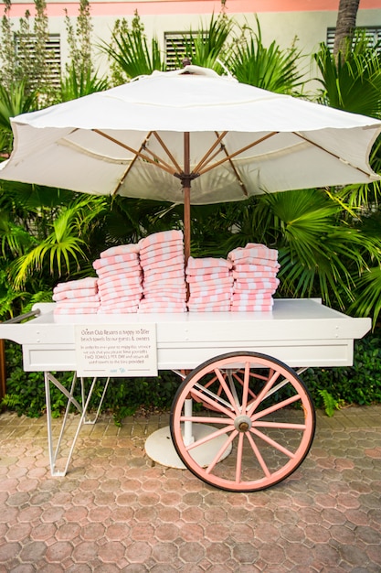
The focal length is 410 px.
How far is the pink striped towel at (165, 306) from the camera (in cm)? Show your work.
Opposite edges: (138, 306), (186, 306)
Physical span ≈ 31.0 cm
Span in the image = 186 − 138 = 48 px
Depth = focal length × physical span / span in the image = 410 × 31.0 / 48 = 264.8 cm
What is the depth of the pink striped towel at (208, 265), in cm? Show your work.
Opposite edges: (186, 266), (231, 266)
Physical span ≈ 29.0 cm
Span in the image = 231 − 186 = 45 px
Depth = focal length × physical span / span in the image = 410 × 29.0 / 45 = 264.2 cm
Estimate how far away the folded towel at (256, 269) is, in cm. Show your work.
Opposite edges: (233, 268), (278, 269)
Physical span ≈ 29.1 cm
Span in the image = √((278 − 233)² + (269 − 268)²) = 45 px
Depth = focal length × physical span / span in the image = 410 × 29.1 / 45 = 265.1 cm
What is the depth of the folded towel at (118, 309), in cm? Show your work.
Opposite edges: (98, 310), (138, 309)
Physical span ≈ 25.8 cm
Span in the image = √((138 − 98)² + (310 − 309)²) = 40 px
Depth = focal length × physical span / span in the image = 410 × 25.8 / 40 = 264.4 cm
